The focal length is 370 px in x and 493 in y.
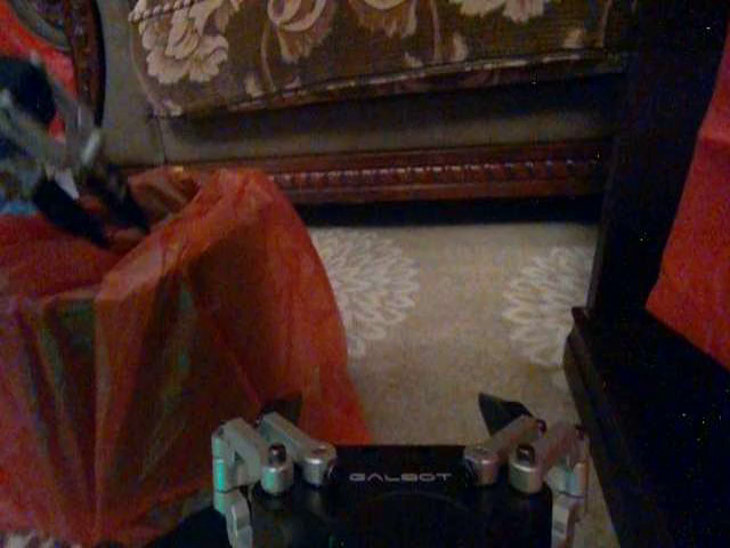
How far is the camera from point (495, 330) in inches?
24.14

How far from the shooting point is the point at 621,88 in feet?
2.32

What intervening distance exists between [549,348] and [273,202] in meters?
0.45

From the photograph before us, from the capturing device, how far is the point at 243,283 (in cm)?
29.1

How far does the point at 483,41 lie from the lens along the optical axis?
63.6cm

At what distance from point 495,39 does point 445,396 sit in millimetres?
460

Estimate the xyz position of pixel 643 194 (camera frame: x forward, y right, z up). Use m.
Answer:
(0.412, 0.308, 0.072)

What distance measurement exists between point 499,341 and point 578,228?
1.336ft

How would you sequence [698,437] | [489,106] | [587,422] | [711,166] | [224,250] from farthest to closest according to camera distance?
1. [489,106]
2. [587,422]
3. [698,437]
4. [224,250]
5. [711,166]

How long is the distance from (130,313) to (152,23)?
69.2 cm

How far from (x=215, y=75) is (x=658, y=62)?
71.2 centimetres

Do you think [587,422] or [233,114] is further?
[233,114]

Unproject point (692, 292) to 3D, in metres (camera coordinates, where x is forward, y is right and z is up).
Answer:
(0.209, 0.184, -0.005)

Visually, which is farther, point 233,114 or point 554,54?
point 233,114

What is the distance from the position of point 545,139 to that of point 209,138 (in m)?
0.76

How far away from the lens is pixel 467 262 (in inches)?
30.88

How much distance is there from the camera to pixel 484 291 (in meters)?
0.70

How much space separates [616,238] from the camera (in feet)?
1.44

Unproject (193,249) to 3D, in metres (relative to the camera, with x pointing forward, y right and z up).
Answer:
(0.259, -0.124, 0.016)

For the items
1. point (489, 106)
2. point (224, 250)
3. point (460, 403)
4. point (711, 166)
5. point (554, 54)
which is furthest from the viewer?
point (489, 106)

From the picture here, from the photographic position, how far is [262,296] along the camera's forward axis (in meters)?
0.31

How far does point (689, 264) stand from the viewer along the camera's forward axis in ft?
0.67

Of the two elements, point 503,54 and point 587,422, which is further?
point 503,54
